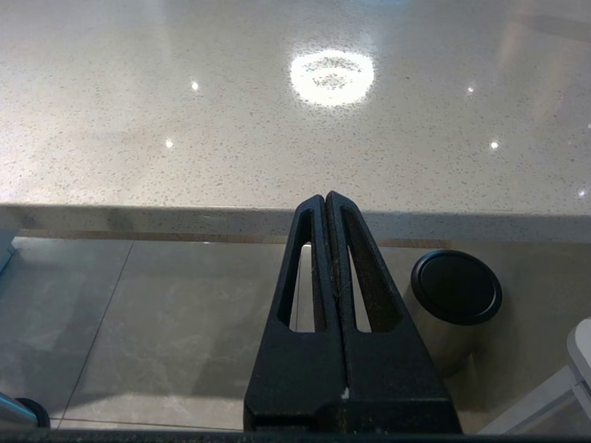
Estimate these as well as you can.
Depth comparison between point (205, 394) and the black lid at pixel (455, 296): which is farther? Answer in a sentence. The farther one is point (205, 394).
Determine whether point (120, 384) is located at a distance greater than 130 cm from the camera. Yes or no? No
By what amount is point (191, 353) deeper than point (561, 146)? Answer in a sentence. I'd say 71.2 cm.
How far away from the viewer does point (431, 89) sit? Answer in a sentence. The depth is 48.0 cm.
